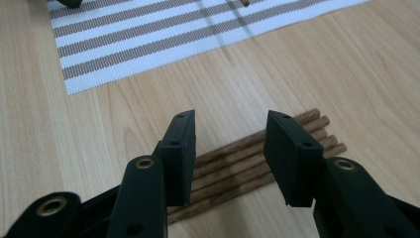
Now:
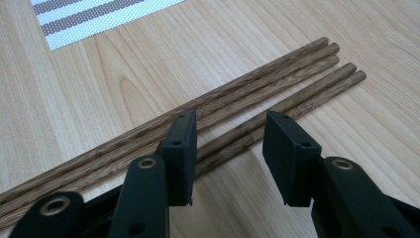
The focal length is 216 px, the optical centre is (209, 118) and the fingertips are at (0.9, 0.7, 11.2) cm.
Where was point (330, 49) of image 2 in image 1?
[320, 122]
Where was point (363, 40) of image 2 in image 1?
[354, 113]
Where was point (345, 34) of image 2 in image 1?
[338, 104]
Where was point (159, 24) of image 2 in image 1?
[167, 77]
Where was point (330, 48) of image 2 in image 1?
[320, 121]
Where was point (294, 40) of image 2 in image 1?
[290, 106]
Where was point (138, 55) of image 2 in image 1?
[143, 107]
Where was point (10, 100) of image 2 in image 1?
[28, 141]
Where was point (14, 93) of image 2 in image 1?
[32, 135]
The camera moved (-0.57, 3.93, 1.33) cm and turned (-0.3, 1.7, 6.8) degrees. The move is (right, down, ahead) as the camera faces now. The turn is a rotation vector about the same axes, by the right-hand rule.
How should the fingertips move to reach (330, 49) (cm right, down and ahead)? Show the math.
Same point in image 1: (320, 122)
Lens distortion: small
Corrected for the turn = (320, 122) rotated by (0.3, -1.7, -6.8) degrees = (312, 108)
Shift in y = 108 - 49 = 59 px
Pixels from centre = 108 - 118 = -10 px
Depth = (focal length * move down - pixels from centre * move ahead) / shift = (216 * 3.93 - (-10) * 1.33) / 59 = (848.88 - (-13.3)) / 59 = 862.18 / 59 = 14.6 cm
Right of the camera = (x - centre x) * depth / focal length = (330 - 209) * 14.6 / 216 = 8.2 cm
Down from the camera = (y - centre y) * depth / focal length = (49 - 118) * 14.6 / 216 = -4.7 cm
Offset = (right, down, depth) - fingertips = (8.2, -4.7, 14.6) - (0.9, 0.7, 11.2) = (7.3, -5.4, 3.4) cm
Between the fingers? no
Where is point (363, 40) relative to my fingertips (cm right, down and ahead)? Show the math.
Same point in image 1: (354, 113)
Lens distortion: small
Corrected for the turn = (354, 113) rotated by (0.3, -1.7, -6.8) degrees = (343, 96)
Shift in y = 96 - 40 = 56 px
Pixels from centre = 96 - 118 = -22 px
Depth = (focal length * move down - pixels from centre * move ahead) / shift = (216 * 3.93 - (-22) * 1.33) / 56 = (848.88 - (-29.26)) / 56 = 878.14 / 56 = 15.7 cm
Right of the camera ≈ 11.3 cm
Down from the camera ≈ -5.8 cm
Offset = (right, down, depth) - fingertips = (11.3, -5.8, 15.7) - (0.9, 0.7, 11.2) = (10.4, -6.5, 4.5) cm
Between the fingers? no
